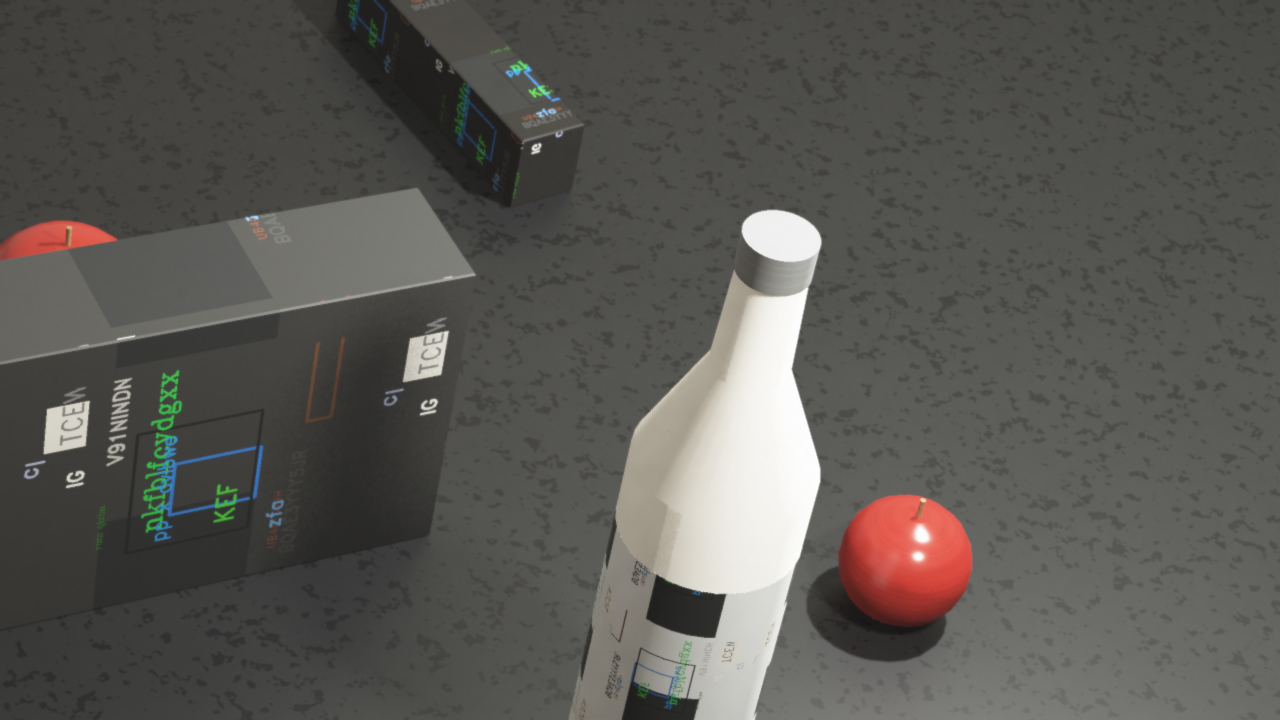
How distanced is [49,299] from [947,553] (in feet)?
1.367

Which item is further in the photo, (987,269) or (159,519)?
(987,269)

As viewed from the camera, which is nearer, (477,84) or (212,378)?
(212,378)

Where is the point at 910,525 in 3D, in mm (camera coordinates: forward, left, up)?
(1583, -121, -74)

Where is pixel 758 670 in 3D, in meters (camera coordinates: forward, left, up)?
(1.440, -0.048, -0.126)

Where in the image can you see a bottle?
(711, 509)

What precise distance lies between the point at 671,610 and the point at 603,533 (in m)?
0.229

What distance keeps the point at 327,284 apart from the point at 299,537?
0.138 meters

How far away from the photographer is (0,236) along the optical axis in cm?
171.3

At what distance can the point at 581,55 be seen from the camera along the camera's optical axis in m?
1.907

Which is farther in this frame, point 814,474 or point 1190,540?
point 1190,540

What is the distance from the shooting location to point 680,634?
55.40 inches

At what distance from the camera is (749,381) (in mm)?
1349

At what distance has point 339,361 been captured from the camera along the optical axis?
1504 mm

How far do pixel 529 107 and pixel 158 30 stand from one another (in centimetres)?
21.4

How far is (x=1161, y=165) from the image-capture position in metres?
1.920

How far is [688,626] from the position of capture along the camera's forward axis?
1403 mm

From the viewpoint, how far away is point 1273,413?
1.775 m
